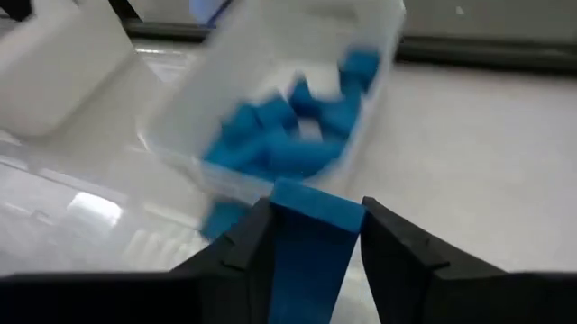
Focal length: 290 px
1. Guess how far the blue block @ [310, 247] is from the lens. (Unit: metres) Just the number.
0.096
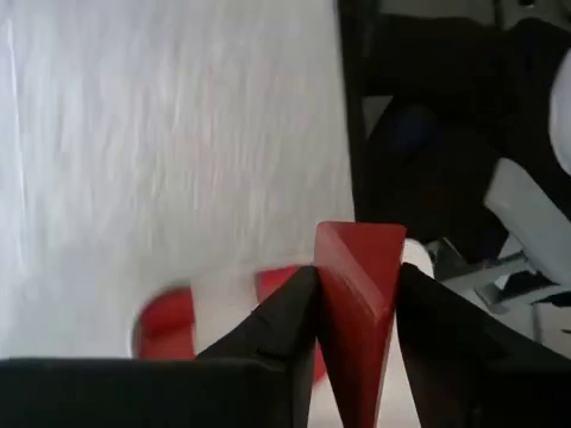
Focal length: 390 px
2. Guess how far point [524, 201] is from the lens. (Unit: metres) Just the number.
0.574
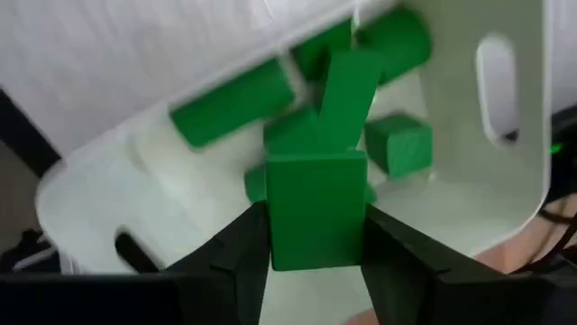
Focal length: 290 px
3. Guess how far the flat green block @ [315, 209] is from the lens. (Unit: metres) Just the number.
0.090
